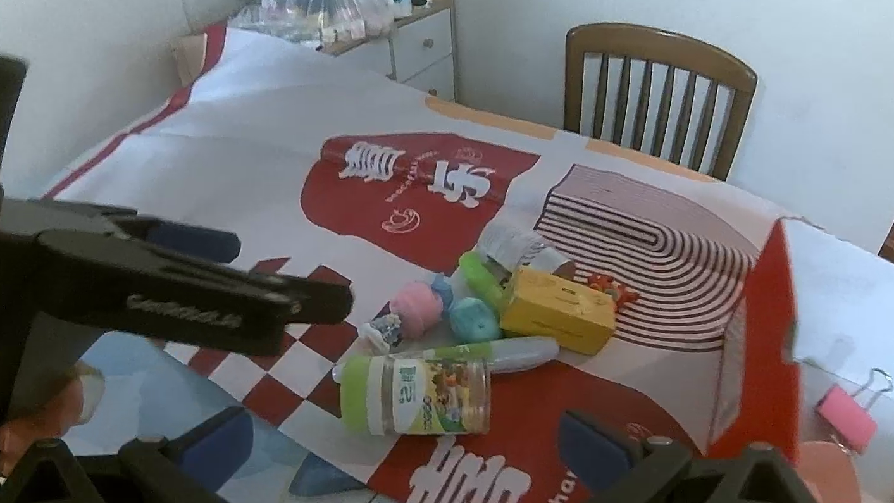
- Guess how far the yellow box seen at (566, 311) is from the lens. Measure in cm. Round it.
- The range from the camera to the yellow box seen at (566, 311) is 28 centimeters.
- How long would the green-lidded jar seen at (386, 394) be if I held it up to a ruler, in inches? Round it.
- End to end, the green-lidded jar seen at (386, 394) spans about 3 inches.
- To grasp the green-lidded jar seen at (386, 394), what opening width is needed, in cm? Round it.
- In reality, the green-lidded jar seen at (386, 394) is 4 centimeters wide.
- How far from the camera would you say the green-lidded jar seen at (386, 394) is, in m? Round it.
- The z-distance from the camera to the green-lidded jar seen at (386, 394) is 0.25 meters.
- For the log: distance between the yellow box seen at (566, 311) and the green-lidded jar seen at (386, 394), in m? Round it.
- The distance of the yellow box seen at (566, 311) from the green-lidded jar seen at (386, 394) is about 0.12 meters.
